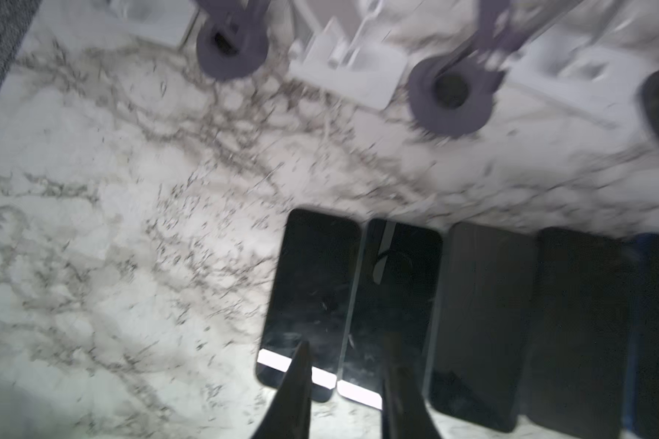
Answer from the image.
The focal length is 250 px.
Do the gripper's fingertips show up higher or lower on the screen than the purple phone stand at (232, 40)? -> The gripper's fingertips are lower in the photo.
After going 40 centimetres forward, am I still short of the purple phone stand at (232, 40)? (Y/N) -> N
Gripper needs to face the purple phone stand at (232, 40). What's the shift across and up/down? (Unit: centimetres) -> It needs 8.9 centimetres to the left and 11.7 centimetres up.
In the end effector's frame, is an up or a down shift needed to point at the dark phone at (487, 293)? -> To aim directly at the dark phone at (487, 293), the end effector must shift, in its own frame, down.
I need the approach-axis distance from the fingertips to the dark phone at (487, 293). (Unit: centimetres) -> About 9.3 centimetres along the axis.
